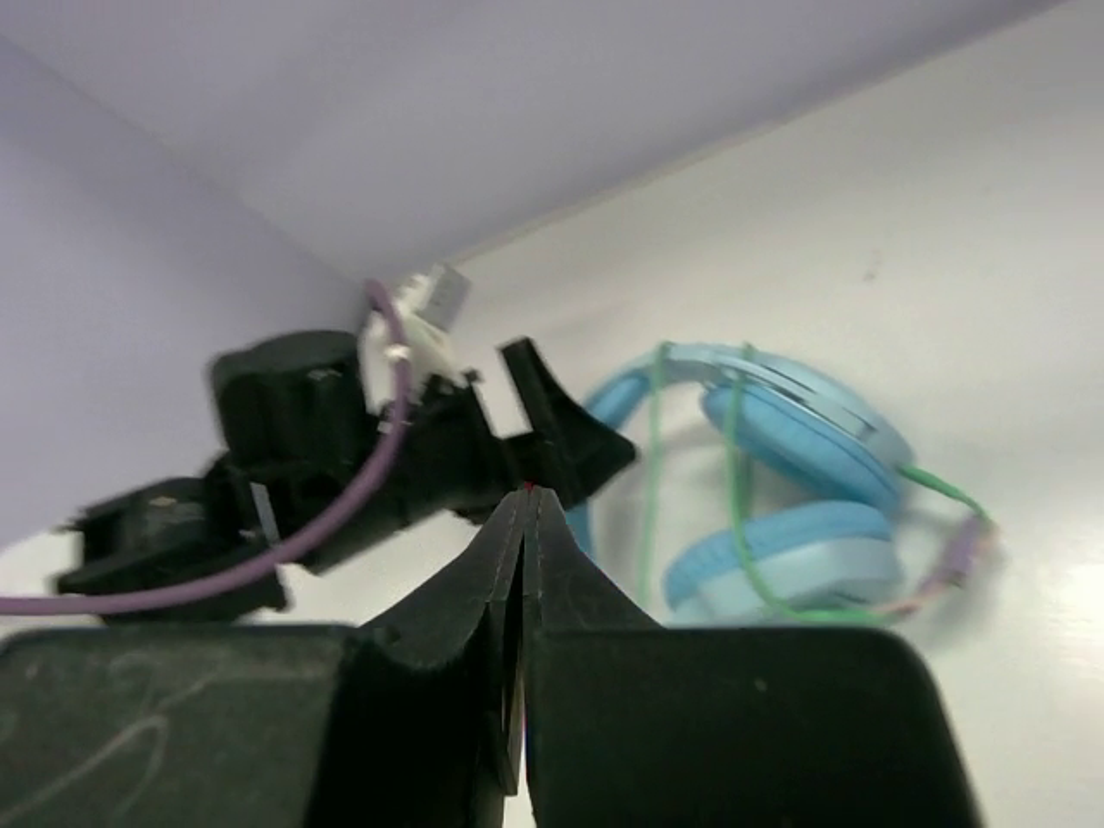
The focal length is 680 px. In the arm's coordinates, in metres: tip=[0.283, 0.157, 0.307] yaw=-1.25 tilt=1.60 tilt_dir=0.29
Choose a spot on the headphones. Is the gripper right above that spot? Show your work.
Headphones: pixel (815, 561)
Where the gripper would land: (932, 769)
Offset right in the image ≈ 0.001 m
Offset up in the image ≈ 0.067 m
Image right, in the arm's axes = (cos(yaw), sin(yaw)) = (cos(-1.25), sin(-1.25)) = (0.315, -0.949)
Image up, in the arm's axes = (-sin(yaw), cos(yaw)) = (0.949, 0.315)
Move = offset right × image right + offset up × image up = 0.001 × (0.315, -0.949) + 0.067 × (0.949, 0.315) = (0.064, 0.020) m
New position = tip + move = (0.283, 0.157) + (0.064, 0.020) = (0.347, 0.177) m
Distance to move = √(0.064² + 0.020²) = 0.067 m
Lined up (within 0.02 m)? 0.067 ≥ 0.02, so no
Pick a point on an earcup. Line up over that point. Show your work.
Earcup: pixel (806, 525)
Where the gripper would land: (932, 769)
Offset right in the image ≈ 0.002 m
Offset up in the image ≈ 0.086 m
Image right, in the arm's axes = (cos(yaw), sin(yaw)) = (cos(-1.25), sin(-1.25)) = (0.315, -0.949)
Image up, in the arm's axes = (-sin(yaw), cos(yaw)) = (0.949, 0.315)
Move = offset right × image right + offset up × image up = 0.002 × (0.315, -0.949) + 0.086 × (0.949, 0.315) = (0.082, 0.025) m
New position = tip + move = (0.283, 0.157) + (0.082, 0.025) = (0.365, 0.182) m
Distance to move = √(0.082² + 0.025²) = 0.086 m
Lined up before moving (within 0.02 m)? 0.086 ≥ 0.02, so no
